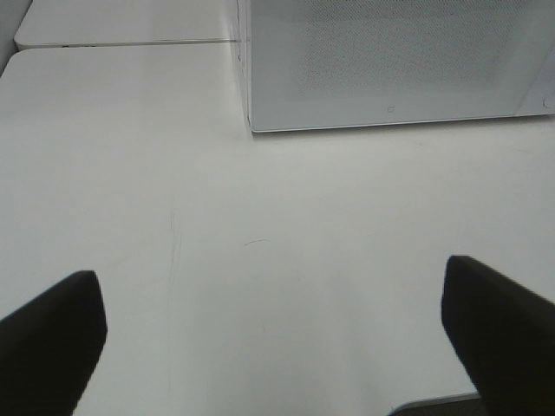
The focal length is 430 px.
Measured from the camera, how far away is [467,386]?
1.188ft

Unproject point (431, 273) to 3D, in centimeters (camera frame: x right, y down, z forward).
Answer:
(15.6, 8.5, 43.2)

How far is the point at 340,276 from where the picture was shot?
16.75 inches

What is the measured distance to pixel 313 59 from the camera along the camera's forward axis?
47.1cm

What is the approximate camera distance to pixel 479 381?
0.105 meters

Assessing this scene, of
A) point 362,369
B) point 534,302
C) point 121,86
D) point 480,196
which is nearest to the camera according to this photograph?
point 534,302

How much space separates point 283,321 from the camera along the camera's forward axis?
1.290 feet

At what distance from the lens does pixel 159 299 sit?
0.403 meters

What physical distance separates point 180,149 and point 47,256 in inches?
7.63

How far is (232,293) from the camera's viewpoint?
0.410 meters

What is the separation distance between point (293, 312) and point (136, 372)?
0.143 m

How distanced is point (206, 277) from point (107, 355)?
0.351ft

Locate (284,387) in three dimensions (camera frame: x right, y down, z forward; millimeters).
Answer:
(7, 164, 355)

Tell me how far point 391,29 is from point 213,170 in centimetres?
25.4

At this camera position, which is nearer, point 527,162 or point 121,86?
point 527,162

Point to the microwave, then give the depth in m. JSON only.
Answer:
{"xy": [390, 61], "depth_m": 0.489}

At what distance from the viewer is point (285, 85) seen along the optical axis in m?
0.490

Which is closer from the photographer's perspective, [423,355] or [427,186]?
[423,355]
